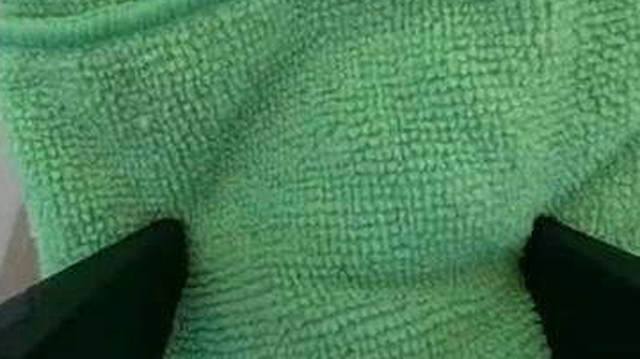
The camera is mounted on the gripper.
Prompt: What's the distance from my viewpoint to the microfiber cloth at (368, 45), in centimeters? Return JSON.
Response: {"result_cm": 9.7}

